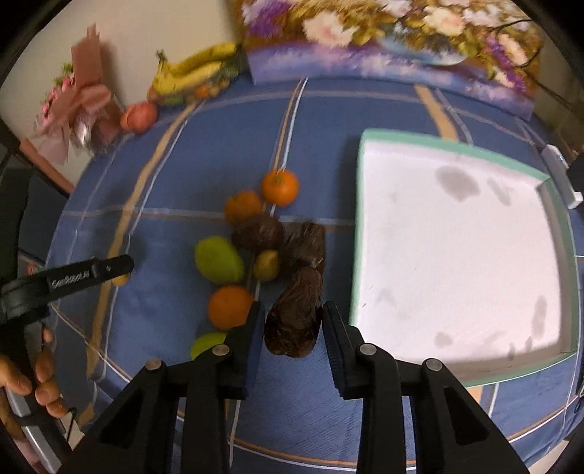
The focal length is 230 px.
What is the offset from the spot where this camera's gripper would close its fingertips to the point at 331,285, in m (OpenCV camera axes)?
(0.032, -0.008, 0.049)

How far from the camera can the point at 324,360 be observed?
0.16 m

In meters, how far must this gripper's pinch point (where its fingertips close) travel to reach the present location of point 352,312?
0.04

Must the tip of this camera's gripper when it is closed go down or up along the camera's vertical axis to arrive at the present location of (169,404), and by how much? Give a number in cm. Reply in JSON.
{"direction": "down", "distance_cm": 1.7}

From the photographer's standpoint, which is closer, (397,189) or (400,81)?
(397,189)

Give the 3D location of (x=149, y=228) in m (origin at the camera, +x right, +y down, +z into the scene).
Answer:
(-0.181, -0.028, 0.245)

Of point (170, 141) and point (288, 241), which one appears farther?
point (170, 141)

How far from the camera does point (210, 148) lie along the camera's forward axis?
0.27 meters

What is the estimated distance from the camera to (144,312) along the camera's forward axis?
20.4 centimetres

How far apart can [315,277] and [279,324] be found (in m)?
0.04

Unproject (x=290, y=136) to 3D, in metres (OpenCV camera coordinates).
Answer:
(-0.001, -0.138, 0.248)

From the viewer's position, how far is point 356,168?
214 mm

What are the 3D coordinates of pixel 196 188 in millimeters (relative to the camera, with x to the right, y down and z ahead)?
(-115, -76, 250)

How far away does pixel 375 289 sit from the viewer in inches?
6.61

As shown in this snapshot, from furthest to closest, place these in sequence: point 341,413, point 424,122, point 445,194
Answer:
point 424,122, point 445,194, point 341,413

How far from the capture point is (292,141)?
0.24 metres

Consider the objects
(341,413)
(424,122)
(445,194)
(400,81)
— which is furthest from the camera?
(400,81)

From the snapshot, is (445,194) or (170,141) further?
(170,141)

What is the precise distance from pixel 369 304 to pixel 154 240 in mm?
244

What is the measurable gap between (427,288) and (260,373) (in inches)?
6.06

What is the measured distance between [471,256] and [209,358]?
0.21 metres

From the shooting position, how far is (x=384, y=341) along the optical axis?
0.498 feet

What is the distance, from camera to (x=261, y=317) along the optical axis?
10.5 centimetres

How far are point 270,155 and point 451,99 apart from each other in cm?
32.2

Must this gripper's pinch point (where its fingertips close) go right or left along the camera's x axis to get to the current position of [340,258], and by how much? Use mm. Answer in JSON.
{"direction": "right", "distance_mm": 41}

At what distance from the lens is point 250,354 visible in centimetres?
7.8

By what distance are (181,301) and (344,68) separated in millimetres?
417
